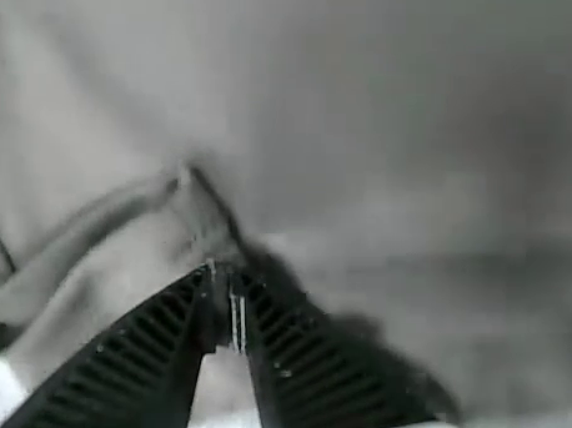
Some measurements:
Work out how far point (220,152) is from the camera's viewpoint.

5.9 inches

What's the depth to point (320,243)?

6.3 inches

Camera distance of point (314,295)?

6.5 inches

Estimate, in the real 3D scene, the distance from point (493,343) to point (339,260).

2.0 inches

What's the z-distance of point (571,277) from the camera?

6.4 inches

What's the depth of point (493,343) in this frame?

6.7 inches

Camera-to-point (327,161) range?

6.0 inches

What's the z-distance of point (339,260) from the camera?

6.4 inches

